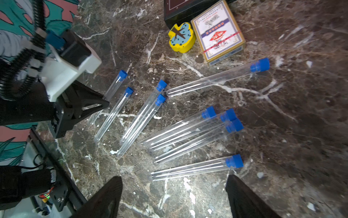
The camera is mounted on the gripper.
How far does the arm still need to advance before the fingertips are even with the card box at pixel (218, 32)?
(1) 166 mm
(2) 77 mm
(1)
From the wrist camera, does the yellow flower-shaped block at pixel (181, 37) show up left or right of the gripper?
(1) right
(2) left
(1)
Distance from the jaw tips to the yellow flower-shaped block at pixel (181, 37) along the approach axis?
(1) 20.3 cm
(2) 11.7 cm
(1)
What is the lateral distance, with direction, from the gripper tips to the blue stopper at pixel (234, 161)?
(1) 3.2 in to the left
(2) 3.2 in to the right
(2)
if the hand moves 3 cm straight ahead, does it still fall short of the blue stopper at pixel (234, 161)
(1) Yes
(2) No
(1)
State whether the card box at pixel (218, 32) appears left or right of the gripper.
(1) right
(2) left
(1)
